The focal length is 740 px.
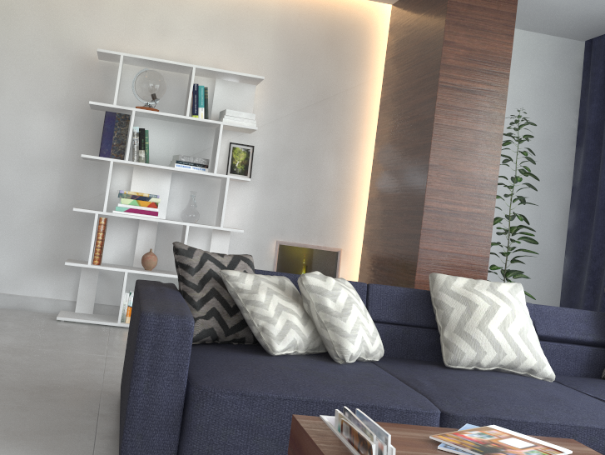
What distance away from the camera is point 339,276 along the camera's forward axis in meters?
5.54

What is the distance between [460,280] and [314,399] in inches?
49.9

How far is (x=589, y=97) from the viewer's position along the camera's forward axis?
5663 millimetres

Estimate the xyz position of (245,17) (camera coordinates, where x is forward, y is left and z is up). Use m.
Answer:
(5.31, 0.42, 1.55)

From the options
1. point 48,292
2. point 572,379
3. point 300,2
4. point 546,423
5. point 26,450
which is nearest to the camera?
point 26,450

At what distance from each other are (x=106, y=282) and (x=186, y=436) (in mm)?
3045

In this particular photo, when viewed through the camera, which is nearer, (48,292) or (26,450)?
(26,450)

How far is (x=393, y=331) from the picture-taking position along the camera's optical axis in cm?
334

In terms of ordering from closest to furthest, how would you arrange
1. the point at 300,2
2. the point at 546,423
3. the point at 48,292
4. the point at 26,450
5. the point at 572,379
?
the point at 26,450, the point at 546,423, the point at 572,379, the point at 48,292, the point at 300,2

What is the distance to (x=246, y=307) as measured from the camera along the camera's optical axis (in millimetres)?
2866

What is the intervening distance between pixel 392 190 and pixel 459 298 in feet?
5.86

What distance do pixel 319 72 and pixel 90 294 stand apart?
2.31 meters

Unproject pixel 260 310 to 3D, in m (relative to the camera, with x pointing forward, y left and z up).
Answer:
(2.86, 0.16, -0.32)

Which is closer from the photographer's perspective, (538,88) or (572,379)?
(572,379)

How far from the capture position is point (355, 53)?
18.1 feet

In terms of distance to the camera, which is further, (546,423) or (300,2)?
(300,2)

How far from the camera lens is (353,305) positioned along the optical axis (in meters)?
3.03

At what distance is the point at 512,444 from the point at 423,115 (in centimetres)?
298

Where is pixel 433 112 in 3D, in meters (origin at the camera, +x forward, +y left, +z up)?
(4.45, -0.79, 0.70)

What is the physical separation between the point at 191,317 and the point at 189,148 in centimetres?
307

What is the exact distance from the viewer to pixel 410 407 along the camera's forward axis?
243 centimetres

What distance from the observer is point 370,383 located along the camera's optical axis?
2636mm

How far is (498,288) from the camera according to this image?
337 cm
